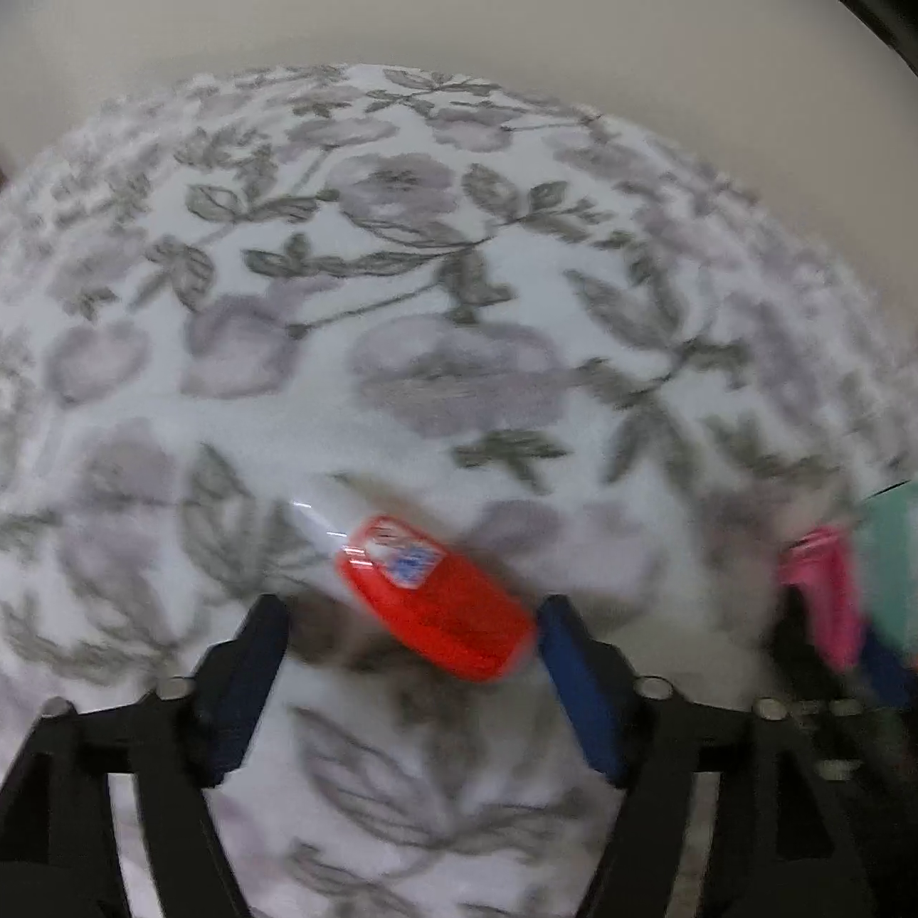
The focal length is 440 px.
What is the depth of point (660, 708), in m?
0.064
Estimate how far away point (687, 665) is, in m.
0.117
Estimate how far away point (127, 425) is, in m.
0.139
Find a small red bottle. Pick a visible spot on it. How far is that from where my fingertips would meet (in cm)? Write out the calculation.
Where the fingertips would meet: pixel (409, 603), depth ≈ 13.1 cm
Small red bottle: pixel (421, 589), depth ≈ 10.4 cm
Forward = object depth - fingertip depth = 10.4 - 13.1 = -2.7 cm
Right of the fingertips ≈ 0.3 cm
Down from the fingertips ≈ -1.0 cm
Total distance = √(forward² + right² + down²) = √((-2.7)² + 0.3² + (-1.0)²) = 2.9 cm
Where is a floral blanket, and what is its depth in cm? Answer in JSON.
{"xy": [484, 303], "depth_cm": 15.4}
